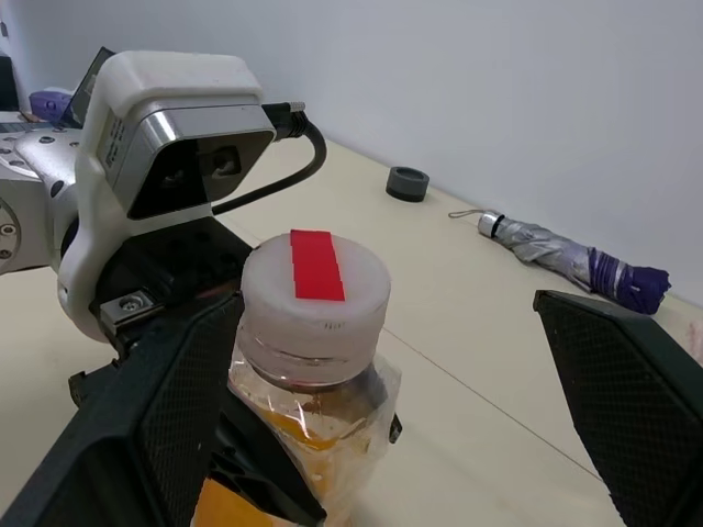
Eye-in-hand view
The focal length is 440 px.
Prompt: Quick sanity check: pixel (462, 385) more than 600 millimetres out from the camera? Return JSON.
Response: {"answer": false}

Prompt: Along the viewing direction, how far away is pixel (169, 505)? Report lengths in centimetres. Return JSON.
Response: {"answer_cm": 6.2}

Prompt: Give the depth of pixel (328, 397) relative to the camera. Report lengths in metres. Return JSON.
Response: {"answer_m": 0.125}

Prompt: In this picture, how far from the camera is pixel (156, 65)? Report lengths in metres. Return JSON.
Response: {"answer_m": 0.111}

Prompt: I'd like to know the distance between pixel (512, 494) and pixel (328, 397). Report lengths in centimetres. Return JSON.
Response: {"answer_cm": 20.6}

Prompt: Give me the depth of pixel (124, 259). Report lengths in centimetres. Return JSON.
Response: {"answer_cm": 14.6}

